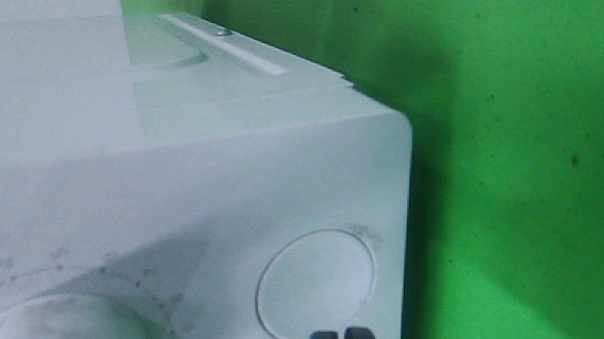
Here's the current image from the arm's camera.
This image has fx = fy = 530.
### Estimate depth: the round button.
(A) 907 millimetres
(B) 257 millimetres
(C) 483 millimetres
(D) 137 millimetres
D

### What does the round button measure across?
(A) 34 millimetres
(B) 22 millimetres
(C) 53 millimetres
A

